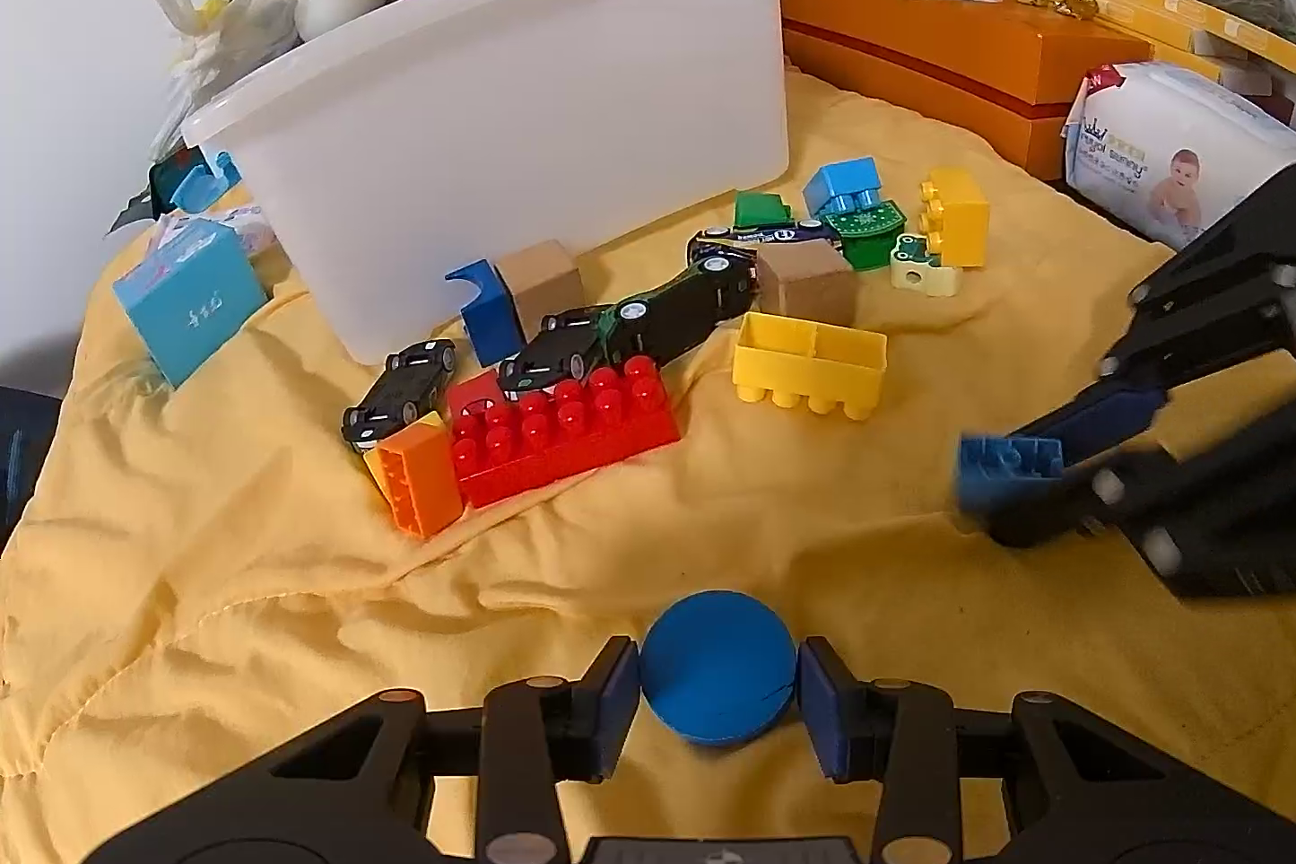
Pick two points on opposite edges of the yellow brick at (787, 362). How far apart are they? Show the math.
Physical size ≈ 4.8 cm
Edge pixels: (733, 353), (884, 379)
Apparent size = √((884 - 733)² + (379 - 353)²) = 153 px
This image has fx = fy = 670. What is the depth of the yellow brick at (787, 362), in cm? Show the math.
Depth = focal length · physical size / apparent size = 670 · 4.8 / 153 = 21.0 cm
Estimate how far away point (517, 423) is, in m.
0.206
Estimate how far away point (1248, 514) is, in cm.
10.5
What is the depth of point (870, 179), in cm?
25.4
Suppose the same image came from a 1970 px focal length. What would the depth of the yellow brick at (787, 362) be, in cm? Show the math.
Depth = focal length · physical size / apparent size = 1970 · 4.8 / 153 = 61.8 cm
